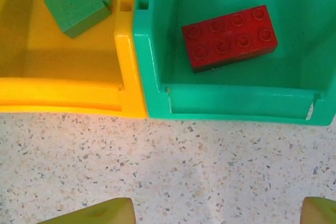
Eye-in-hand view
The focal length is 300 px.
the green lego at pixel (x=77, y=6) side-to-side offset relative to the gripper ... 10.4 cm to the left
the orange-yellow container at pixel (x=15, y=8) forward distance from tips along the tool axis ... 16.3 cm
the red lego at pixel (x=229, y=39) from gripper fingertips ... 14.2 cm
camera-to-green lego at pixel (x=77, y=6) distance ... 22.2 cm
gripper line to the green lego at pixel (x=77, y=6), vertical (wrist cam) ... 3.9 cm up
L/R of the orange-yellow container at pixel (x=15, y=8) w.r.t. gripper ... left
